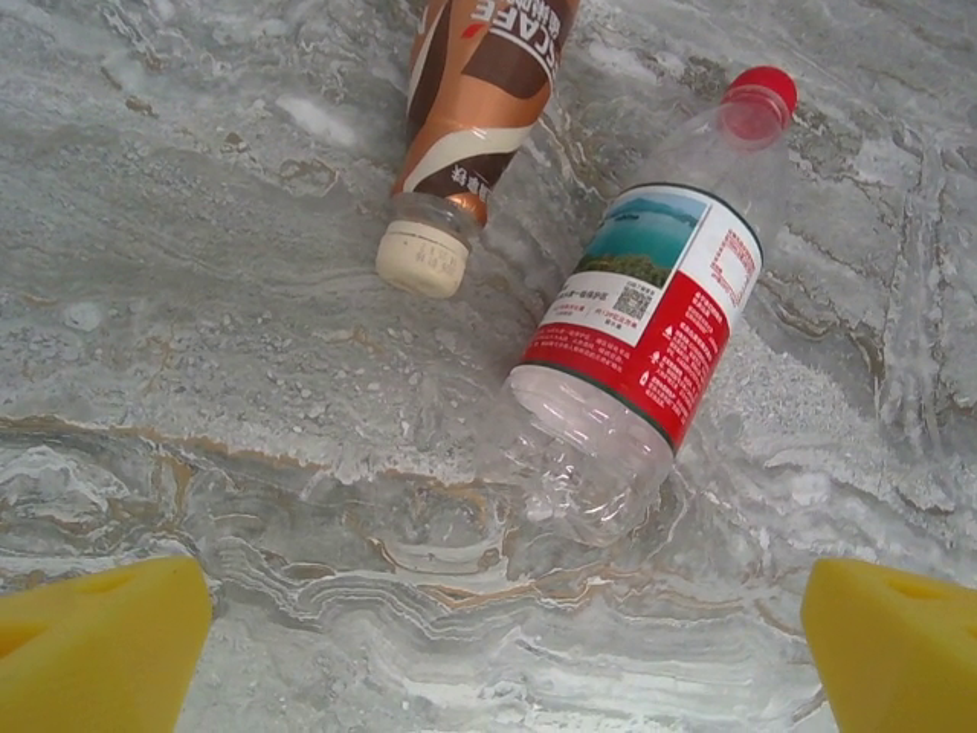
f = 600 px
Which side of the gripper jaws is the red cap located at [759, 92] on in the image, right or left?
right
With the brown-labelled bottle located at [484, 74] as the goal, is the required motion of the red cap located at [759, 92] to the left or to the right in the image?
left
